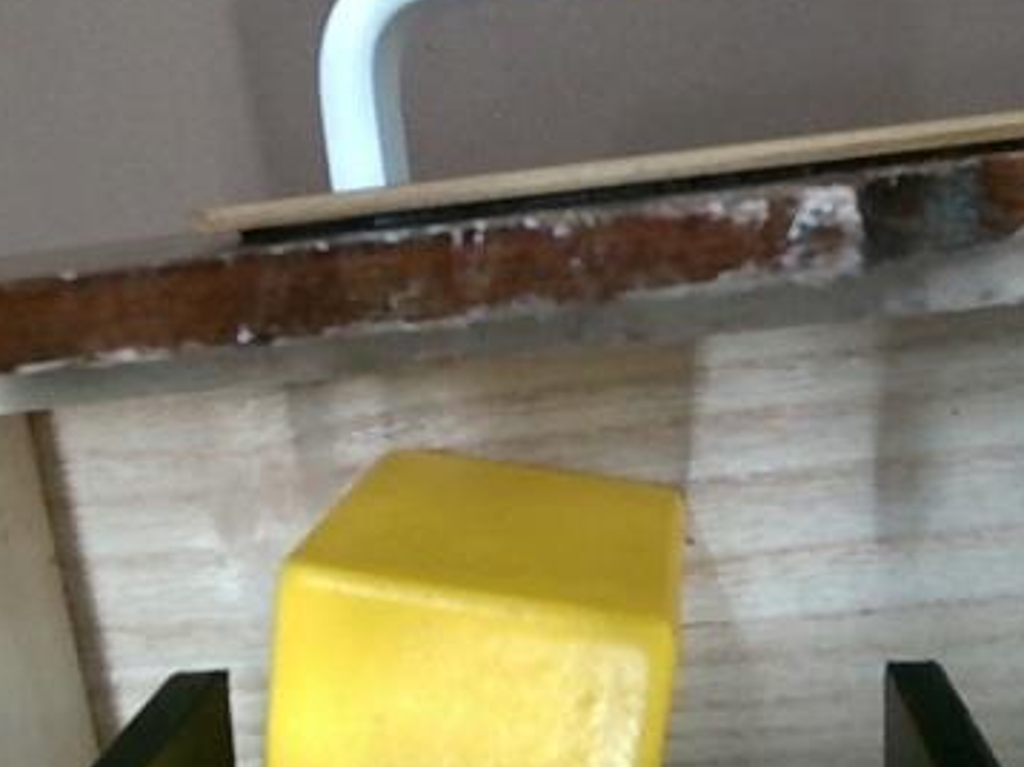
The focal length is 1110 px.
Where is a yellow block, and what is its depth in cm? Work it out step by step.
Location: (476, 613)
Edge pixels: (274, 680), (664, 737)
Size in pixels = sqrt((664 - 274)^2 + (737 - 680)^2) = 394 px
Real size: about 4.8 cm
Distance = focal length * real size / size in pixels = 1110 * 4.8 / 394 = 13.5 cm
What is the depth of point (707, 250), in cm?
10.3
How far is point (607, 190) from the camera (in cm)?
11.9
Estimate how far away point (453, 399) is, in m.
0.179
